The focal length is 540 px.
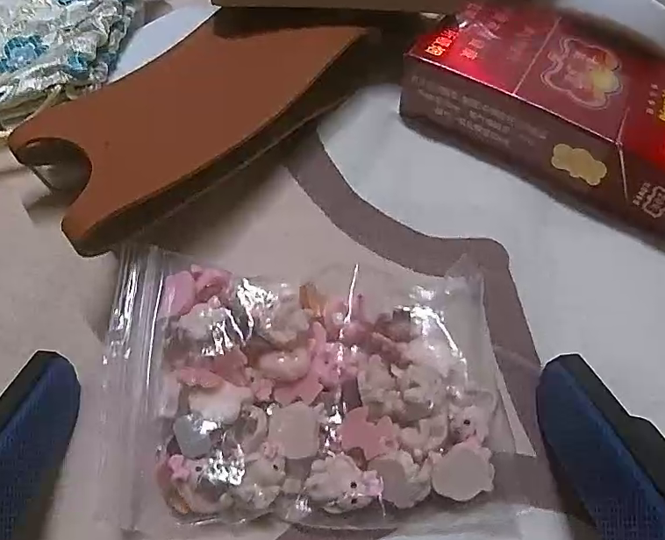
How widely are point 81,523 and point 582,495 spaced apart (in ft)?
0.307

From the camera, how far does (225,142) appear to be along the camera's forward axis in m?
0.112

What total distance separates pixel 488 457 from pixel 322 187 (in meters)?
0.075

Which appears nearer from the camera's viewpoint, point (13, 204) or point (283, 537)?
point (283, 537)

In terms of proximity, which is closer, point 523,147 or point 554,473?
point 554,473

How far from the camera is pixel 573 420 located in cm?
9.2

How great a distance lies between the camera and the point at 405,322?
11.7cm

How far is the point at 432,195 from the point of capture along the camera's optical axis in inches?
5.31

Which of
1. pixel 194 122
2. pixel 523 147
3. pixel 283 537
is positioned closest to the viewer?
pixel 283 537

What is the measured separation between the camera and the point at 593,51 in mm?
139

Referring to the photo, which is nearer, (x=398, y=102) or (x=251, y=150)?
(x=251, y=150)

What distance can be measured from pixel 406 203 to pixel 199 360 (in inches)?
2.47

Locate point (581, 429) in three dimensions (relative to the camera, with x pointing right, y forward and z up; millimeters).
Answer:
(46, 90, -30)

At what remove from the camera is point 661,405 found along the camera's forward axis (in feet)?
0.347

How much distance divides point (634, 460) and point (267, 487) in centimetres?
6.4

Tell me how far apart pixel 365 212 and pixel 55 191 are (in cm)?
8.0

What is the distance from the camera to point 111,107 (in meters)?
0.117

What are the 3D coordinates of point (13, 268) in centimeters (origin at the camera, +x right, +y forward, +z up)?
(-7.6, 11.4, -0.2)

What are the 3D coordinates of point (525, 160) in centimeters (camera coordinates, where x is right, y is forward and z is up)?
(5.3, 13.8, 2.8)

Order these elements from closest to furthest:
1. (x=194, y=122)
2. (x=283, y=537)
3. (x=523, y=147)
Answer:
(x=283, y=537) → (x=194, y=122) → (x=523, y=147)

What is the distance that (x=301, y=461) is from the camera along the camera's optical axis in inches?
3.87

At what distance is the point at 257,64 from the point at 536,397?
0.103 m

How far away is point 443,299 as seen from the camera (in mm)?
120
